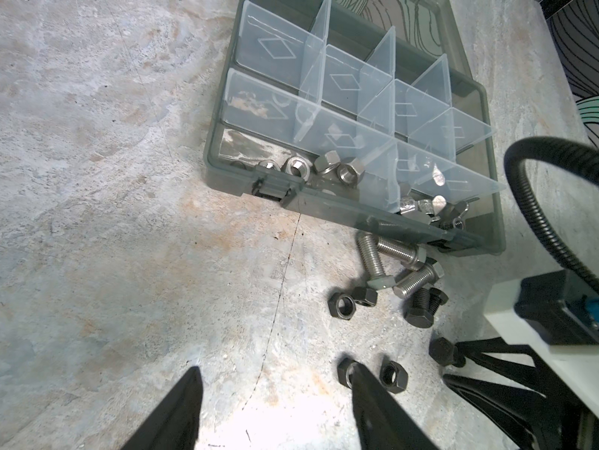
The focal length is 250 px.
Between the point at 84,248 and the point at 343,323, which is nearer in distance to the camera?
the point at 84,248

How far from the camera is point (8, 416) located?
0.126m

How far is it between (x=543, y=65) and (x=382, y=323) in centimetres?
61.8

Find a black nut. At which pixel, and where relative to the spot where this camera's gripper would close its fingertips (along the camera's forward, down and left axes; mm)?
(343, 370), offset (115, 58, -45)

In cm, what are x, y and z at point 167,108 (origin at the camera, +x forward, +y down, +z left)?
(20.8, -9.3, 11.4)

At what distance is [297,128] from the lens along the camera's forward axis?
224 mm

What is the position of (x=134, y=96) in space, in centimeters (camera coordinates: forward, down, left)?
(19.9, -9.9, 13.7)

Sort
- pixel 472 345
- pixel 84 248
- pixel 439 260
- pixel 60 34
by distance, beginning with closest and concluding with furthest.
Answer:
1. pixel 84 248
2. pixel 60 34
3. pixel 472 345
4. pixel 439 260

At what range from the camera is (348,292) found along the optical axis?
239 millimetres

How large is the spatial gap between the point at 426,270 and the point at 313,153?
156 mm

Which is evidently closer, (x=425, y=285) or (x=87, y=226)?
(x=87, y=226)

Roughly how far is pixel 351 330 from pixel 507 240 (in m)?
0.271

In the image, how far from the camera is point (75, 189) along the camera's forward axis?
0.166 metres

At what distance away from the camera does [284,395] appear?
0.193 meters

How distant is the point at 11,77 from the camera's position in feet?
0.543

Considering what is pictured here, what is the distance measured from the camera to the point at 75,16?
0.195 metres

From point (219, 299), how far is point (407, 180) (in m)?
0.225

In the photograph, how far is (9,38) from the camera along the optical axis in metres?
0.171
